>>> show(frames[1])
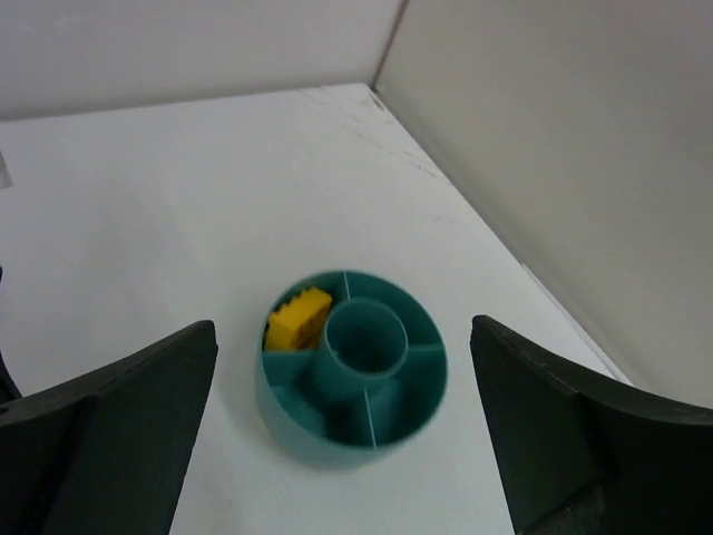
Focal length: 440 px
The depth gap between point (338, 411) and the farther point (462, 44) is 243 mm.
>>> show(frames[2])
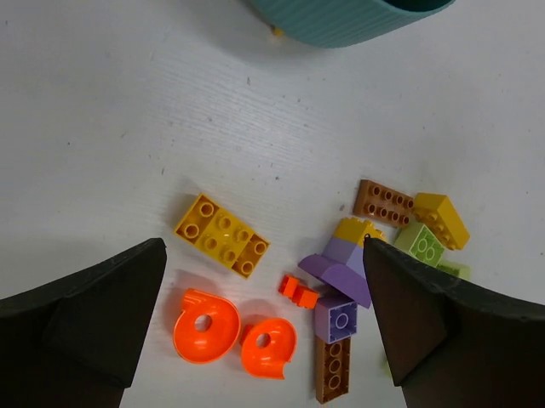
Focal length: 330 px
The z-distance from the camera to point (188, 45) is 213 mm.
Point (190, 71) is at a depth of 216 mm.
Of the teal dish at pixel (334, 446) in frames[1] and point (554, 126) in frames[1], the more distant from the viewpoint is point (554, 126) in frames[1].
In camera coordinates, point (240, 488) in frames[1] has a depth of 343 mm.
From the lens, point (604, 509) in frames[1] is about 70 mm away.
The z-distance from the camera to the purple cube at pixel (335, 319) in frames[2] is 276 mm.
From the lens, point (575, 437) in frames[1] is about 77 mm away.
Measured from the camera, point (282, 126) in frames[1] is 604 mm away.
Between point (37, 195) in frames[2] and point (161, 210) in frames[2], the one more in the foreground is point (37, 195) in frames[2].
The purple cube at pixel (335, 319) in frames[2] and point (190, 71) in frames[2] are 218 mm apart.
